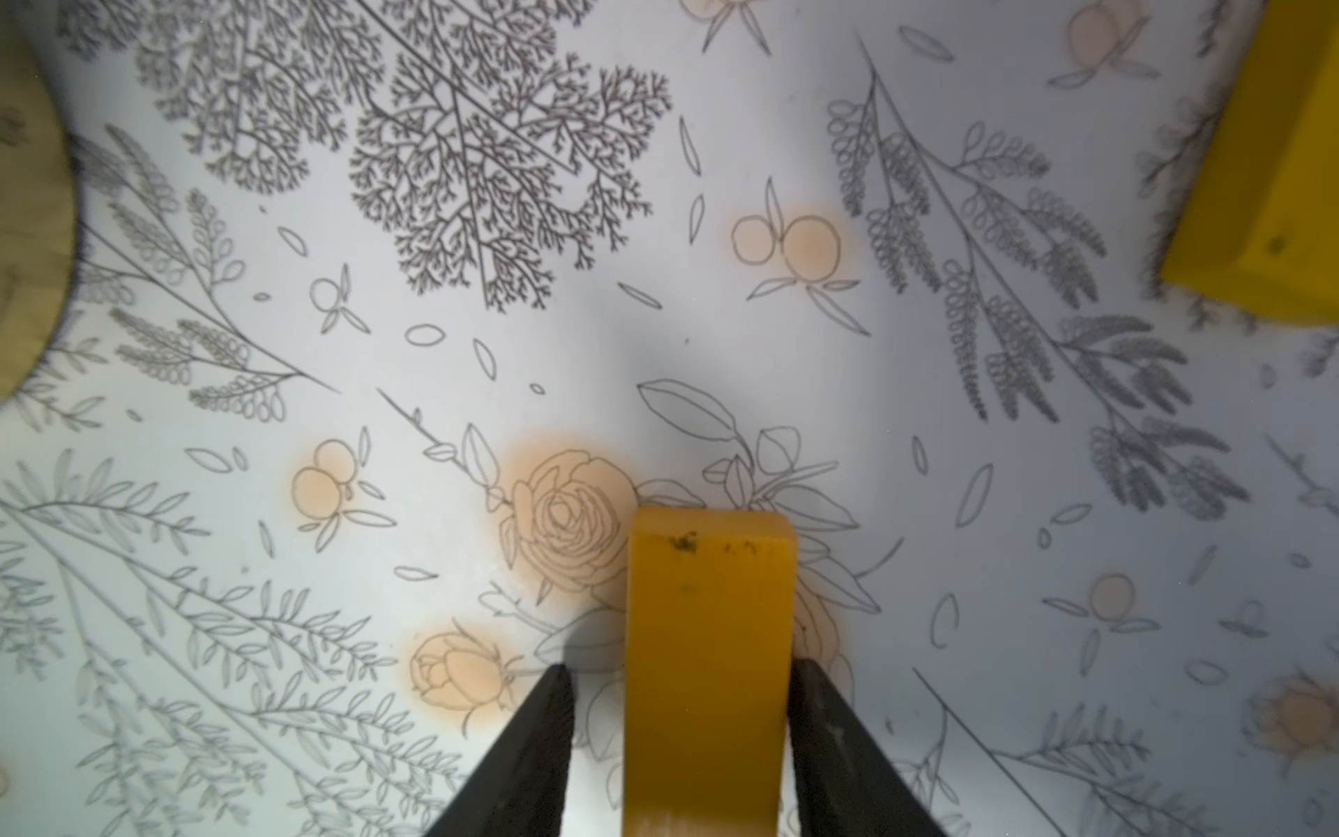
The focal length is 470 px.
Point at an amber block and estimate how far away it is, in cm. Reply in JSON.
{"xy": [706, 638], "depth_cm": 8.2}
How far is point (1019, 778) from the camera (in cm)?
10.1
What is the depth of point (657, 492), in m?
0.095
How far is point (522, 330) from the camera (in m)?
0.092
